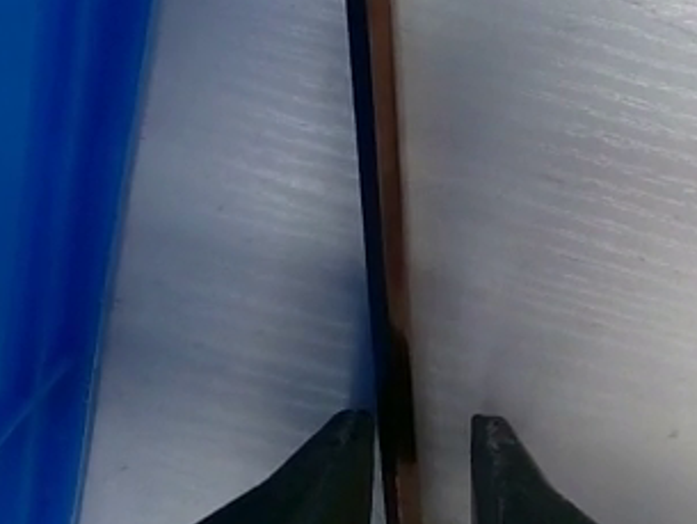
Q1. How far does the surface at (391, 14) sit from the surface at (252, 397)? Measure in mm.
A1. 66 mm

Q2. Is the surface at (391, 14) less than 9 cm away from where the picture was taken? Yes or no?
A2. no

